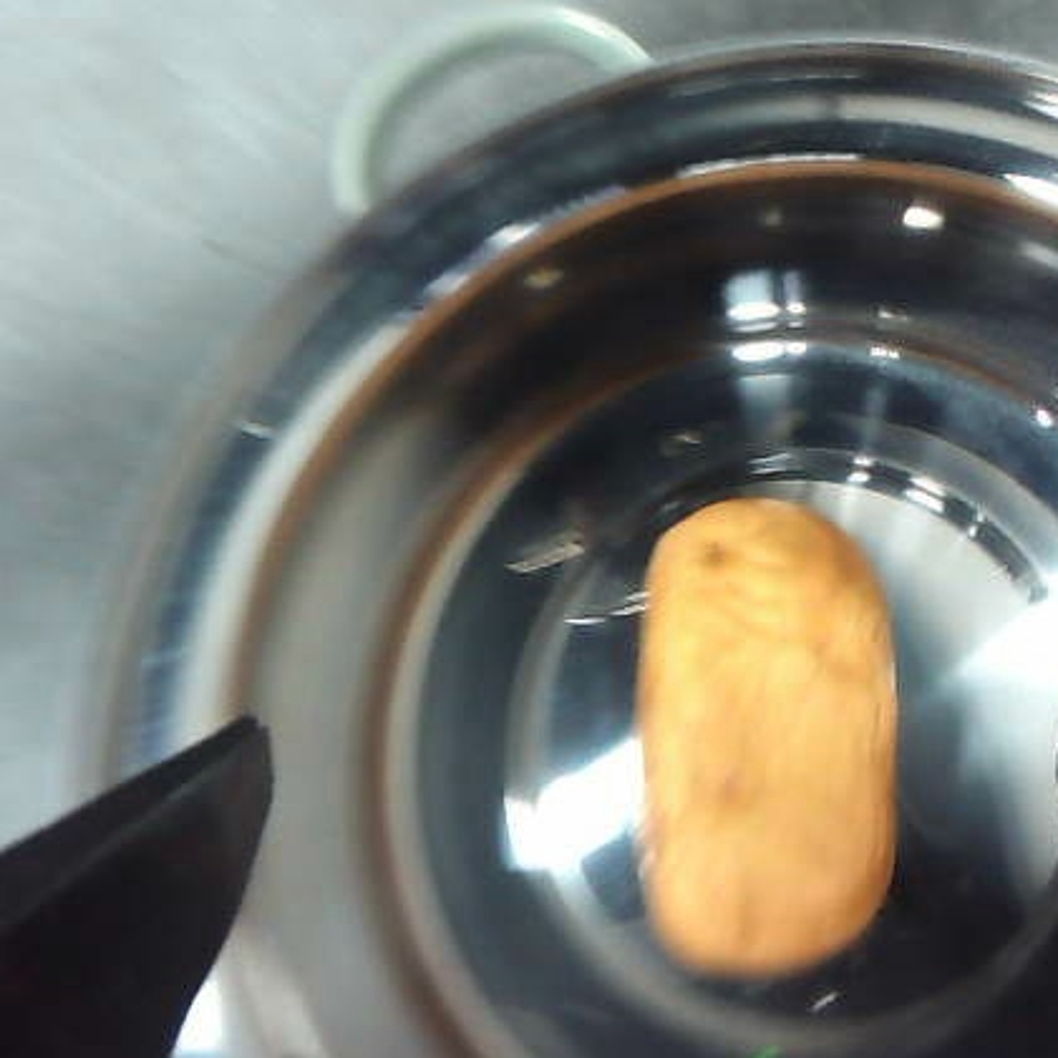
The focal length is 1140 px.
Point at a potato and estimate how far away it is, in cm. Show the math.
Location: (764, 651)
Endpoints: (767, 500), (767, 973)
Size in pixels = 973 - 500 = 473 px
True size ≈ 8.6 cm
Depth = focal length × true size / size in pixels = 1140 × 8.6 / 473 = 20.7 cm
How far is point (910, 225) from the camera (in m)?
0.209
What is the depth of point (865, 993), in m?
0.242
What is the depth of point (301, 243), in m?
0.345
